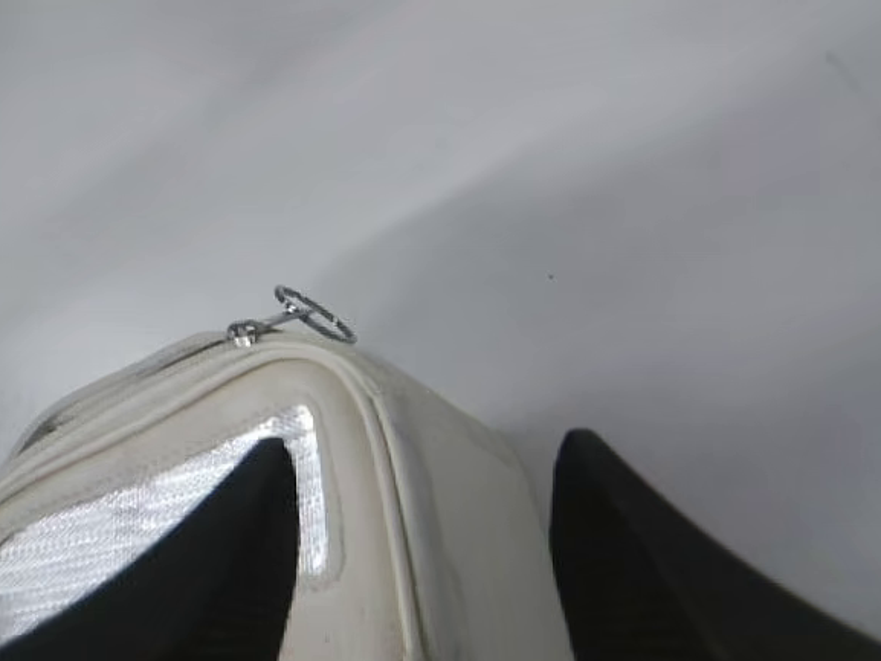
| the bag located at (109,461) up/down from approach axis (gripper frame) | down by 3.7 centimetres |
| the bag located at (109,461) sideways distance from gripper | left by 8.1 centimetres |
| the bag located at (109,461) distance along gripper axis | 6.7 centimetres |
